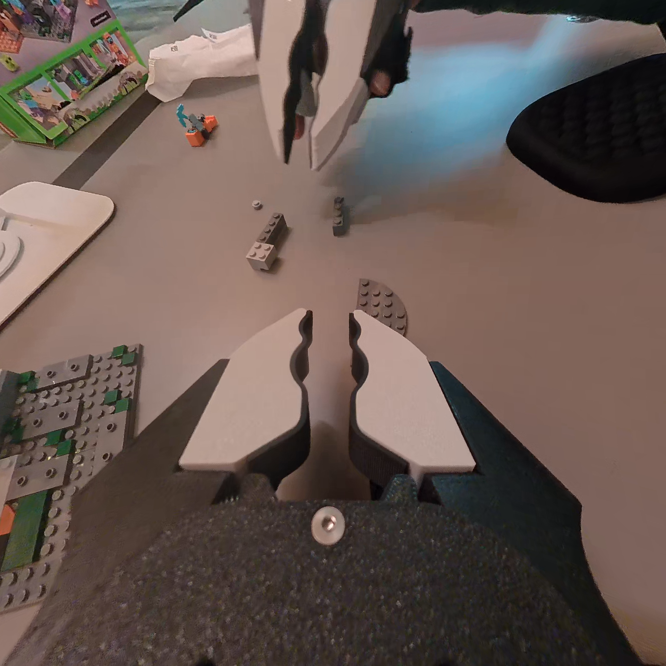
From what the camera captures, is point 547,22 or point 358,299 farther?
point 547,22

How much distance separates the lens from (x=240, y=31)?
0.432 meters

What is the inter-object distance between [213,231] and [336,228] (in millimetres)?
110

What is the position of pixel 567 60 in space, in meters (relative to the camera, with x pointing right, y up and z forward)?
(0.244, 0.283, 0.290)

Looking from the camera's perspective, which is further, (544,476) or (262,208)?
(262,208)

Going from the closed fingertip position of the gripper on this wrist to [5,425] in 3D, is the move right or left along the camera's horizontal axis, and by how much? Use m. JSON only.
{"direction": "left", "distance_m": 0.201}

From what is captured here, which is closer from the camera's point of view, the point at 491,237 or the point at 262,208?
the point at 491,237

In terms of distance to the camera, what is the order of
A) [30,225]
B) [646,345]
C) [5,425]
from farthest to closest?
[30,225] → [5,425] → [646,345]

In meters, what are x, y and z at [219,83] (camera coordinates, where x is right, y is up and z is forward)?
(-0.153, 0.337, 0.378)

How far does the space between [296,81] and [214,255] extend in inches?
5.18

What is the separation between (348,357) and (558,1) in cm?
31.6

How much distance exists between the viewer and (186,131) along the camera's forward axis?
1.079ft

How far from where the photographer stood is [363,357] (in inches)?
3.78

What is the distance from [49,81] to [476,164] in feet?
1.623

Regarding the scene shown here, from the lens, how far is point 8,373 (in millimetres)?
183

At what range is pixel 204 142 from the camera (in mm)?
313

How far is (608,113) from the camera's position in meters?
0.213

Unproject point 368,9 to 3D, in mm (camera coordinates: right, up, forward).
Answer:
(19, 175, 151)

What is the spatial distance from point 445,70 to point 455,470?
424 mm

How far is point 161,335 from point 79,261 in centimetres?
12.9

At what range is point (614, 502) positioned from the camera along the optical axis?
0.404 ft

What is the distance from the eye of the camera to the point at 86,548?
0.049 m

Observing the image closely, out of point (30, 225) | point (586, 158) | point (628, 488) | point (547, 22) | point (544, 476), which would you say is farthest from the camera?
point (547, 22)

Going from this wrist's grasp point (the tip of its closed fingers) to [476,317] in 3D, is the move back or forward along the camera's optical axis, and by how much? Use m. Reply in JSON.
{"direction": "forward", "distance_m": 0.029}

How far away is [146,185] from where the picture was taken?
288 millimetres

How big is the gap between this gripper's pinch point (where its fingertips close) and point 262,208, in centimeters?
15.7

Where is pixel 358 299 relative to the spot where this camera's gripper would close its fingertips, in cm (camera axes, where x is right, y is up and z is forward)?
(1.8, 1.3, 4.5)
